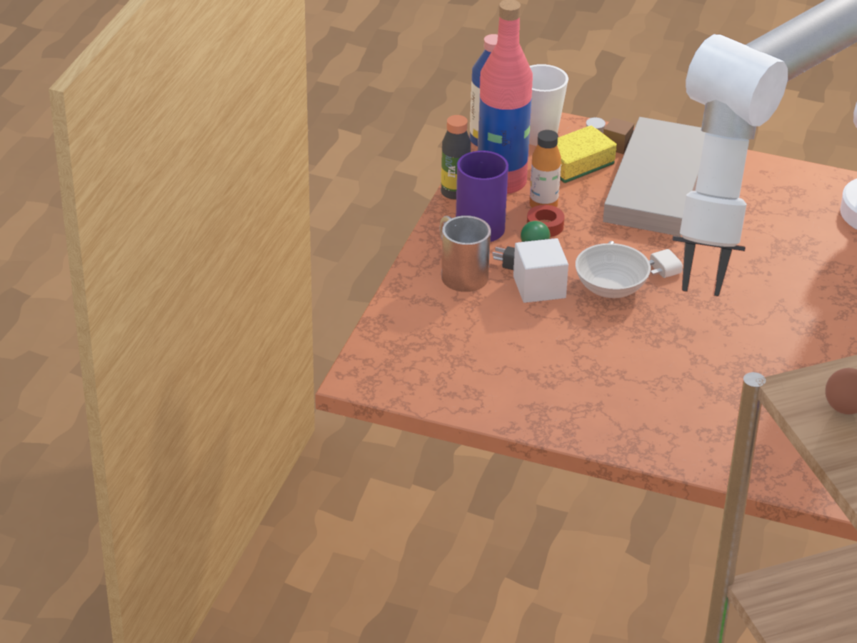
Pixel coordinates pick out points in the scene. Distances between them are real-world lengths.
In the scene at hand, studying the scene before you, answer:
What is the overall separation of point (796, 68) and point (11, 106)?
2.547 m

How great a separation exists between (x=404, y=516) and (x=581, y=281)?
95.7 centimetres

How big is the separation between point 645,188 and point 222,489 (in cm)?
91.5

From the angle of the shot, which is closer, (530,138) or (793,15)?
(530,138)

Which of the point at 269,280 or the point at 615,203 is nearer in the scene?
the point at 615,203

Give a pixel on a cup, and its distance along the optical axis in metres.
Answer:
(546, 99), 3.117 metres

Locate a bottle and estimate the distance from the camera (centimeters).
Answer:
(453, 153), 301.6 centimeters

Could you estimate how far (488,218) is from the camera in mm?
2959

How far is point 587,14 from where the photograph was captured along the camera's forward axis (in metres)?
5.093

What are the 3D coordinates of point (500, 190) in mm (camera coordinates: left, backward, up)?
(-102, -2938, 187)

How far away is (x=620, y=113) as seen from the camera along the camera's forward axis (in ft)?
15.577

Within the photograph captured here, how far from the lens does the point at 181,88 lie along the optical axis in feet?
9.501

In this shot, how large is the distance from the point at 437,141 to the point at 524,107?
1657 mm

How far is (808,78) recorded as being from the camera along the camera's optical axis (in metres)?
4.879

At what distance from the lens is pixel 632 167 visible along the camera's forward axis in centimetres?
308.1

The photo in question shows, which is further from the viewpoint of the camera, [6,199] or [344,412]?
[6,199]

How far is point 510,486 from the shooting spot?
377.4cm

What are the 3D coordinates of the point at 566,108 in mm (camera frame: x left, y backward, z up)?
(-319, -4761, 490)

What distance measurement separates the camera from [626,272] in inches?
115.05
